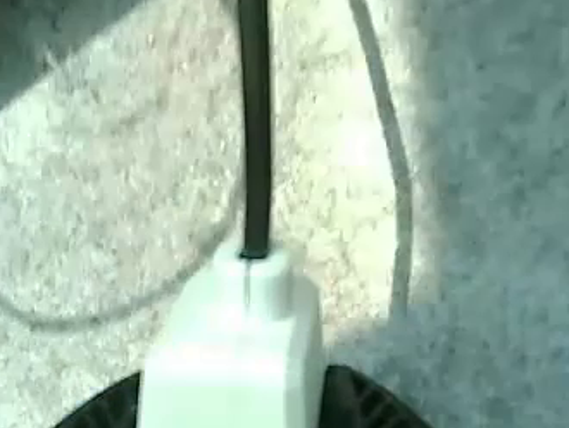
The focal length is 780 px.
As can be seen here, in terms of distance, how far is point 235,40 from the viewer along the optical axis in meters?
0.187

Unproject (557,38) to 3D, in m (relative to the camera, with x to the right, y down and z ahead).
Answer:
(0.056, -0.036, 0.165)

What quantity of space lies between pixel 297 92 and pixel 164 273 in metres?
0.054

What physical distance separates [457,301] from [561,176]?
33mm

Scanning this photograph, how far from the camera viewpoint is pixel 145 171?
0.631ft

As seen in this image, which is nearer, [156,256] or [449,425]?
[449,425]

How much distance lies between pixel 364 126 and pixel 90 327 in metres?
0.085

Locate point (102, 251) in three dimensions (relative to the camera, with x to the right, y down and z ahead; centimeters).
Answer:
(-4.6, 0.9, 19.5)

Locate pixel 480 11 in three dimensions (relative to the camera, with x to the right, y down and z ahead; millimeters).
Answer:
(41, -43, 170)

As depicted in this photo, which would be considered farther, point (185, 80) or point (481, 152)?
point (185, 80)

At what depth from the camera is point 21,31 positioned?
0.206 m

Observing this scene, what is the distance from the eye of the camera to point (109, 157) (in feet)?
0.642

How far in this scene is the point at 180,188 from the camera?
0.189 m

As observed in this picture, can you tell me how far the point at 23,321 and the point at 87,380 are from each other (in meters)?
0.024

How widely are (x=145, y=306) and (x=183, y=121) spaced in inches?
1.83

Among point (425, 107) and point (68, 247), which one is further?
point (68, 247)

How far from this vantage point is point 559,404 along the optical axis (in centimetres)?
16.0

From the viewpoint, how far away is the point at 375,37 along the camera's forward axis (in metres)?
0.177

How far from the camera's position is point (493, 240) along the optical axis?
0.544 ft

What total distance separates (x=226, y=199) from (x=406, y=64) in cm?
5.1

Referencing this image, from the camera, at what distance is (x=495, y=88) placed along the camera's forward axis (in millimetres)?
168
